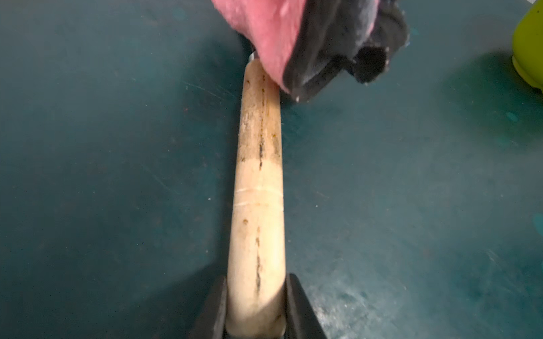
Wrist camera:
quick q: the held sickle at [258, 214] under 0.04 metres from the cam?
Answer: no
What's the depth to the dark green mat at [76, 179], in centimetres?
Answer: 9.7 centimetres
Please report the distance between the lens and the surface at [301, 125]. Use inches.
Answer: 5.5 inches
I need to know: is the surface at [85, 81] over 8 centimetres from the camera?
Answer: yes
